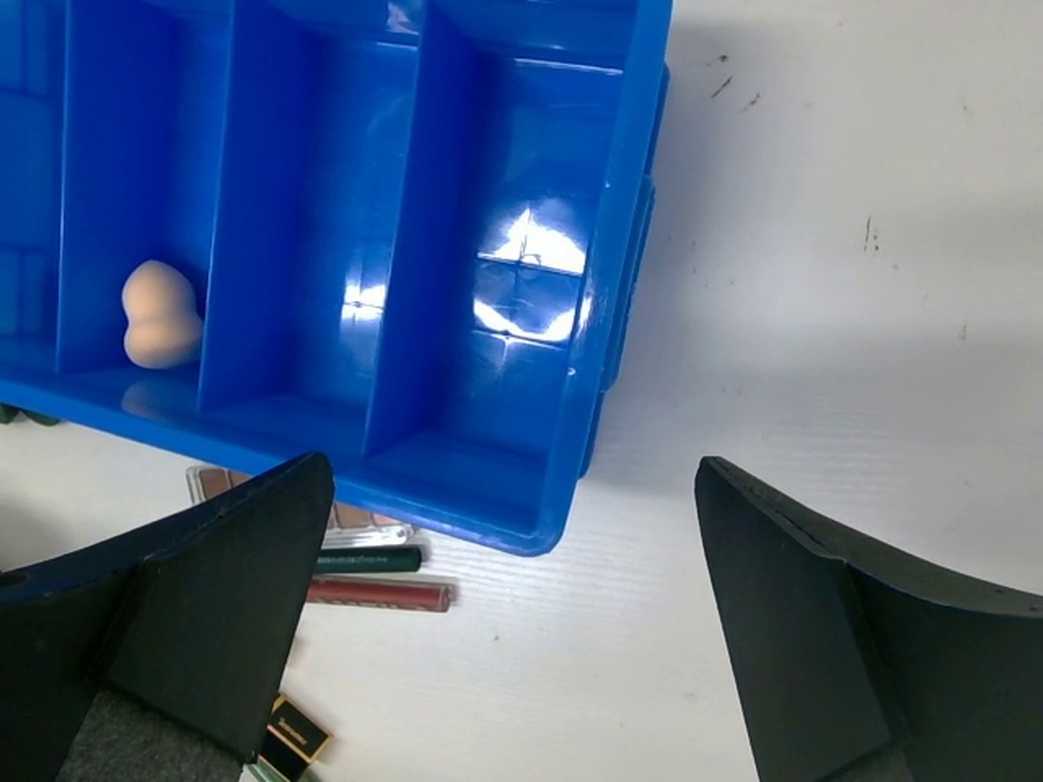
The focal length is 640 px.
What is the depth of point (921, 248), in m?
0.26
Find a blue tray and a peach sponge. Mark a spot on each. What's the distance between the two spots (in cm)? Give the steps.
Blue tray: at (628, 245), depth: about 20.6 cm
Peach sponge: at (160, 315), depth: about 31.2 cm
Difference in the image plane: about 21.5 cm
Depth difference = 31.2 - 20.6 = 10.6 cm
Total distance = sqrt(difference in the image plane^2 + depth difference^2) = sqrt(21.5^2 + 10.6^2) = 24.0 cm
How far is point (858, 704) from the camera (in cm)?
7.4
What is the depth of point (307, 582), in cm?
13.6
